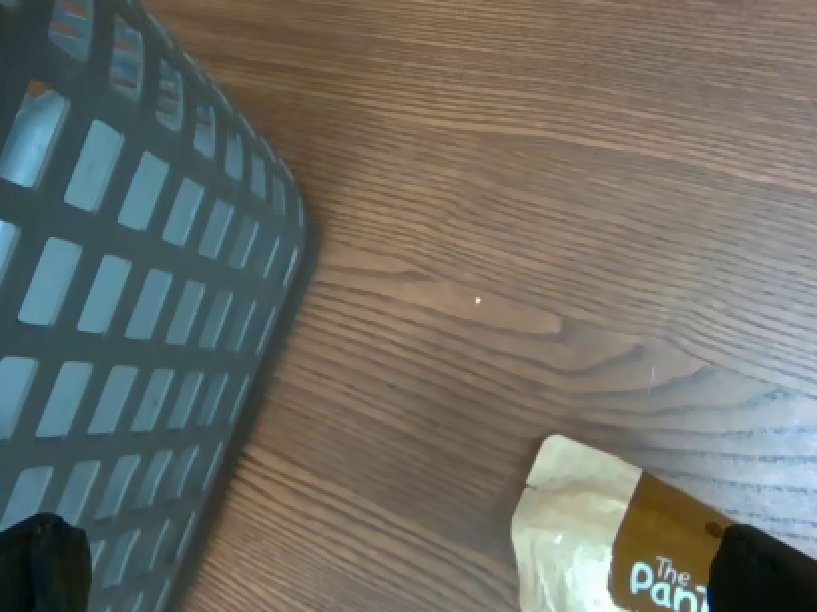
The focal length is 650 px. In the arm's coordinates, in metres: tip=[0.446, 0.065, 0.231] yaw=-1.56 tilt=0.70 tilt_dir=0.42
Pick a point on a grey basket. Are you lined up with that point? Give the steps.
Grey basket: at (33, 255)
Spot straight below the gripper: (538, 481)
Offset right in the picture ≈ -0.116 m
Offset up in the picture ≈ 0.066 m
Picture right, in the arm's axes = (cos(yaw), sin(yaw)) = (cos(-1.56), sin(-1.56)) = (0.011, -1.000)
Picture up, in the arm's axes = (-sin(yaw), cos(yaw)) = (1.000, 0.011)
Move = offset right * picture right + offset up * picture up = -0.116 * (0.011, -1.000) + 0.066 * (1.000, 0.011) = (0.065, 0.117) m
Goal = tip + move = (0.446, 0.065) + (0.065, 0.117) = (0.511, 0.182) m
Length of the move = sqrt(0.065^2 + 0.117^2) = 0.134 m
Lined up (within 0.02 m)? 0.134 >= 0.02, so no
